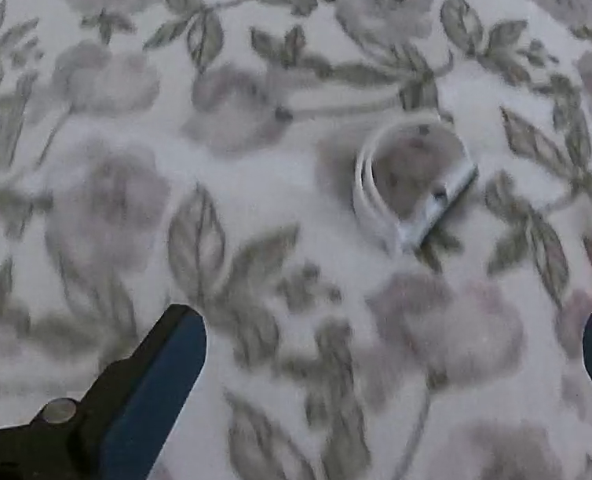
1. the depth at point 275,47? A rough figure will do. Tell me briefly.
Roughly 24 centimetres from the viewpoint.
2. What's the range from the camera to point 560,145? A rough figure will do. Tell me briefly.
I'd estimate 22 centimetres.
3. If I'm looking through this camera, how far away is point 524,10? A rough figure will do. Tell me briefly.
Around 25 centimetres.
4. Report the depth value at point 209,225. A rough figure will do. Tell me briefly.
It's 21 centimetres away.
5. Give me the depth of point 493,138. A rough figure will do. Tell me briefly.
Looks like 22 centimetres.
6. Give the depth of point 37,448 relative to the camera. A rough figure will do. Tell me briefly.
I'd say 7 centimetres.
